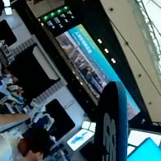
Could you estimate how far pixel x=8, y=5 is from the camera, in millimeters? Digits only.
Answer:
6572
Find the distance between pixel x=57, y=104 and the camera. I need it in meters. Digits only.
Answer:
6.214
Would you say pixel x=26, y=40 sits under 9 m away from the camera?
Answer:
Yes
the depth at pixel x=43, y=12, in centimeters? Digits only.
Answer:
670.1
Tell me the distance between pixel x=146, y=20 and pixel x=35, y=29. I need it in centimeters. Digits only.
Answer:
420.1
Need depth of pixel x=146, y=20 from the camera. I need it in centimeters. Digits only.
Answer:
498.9
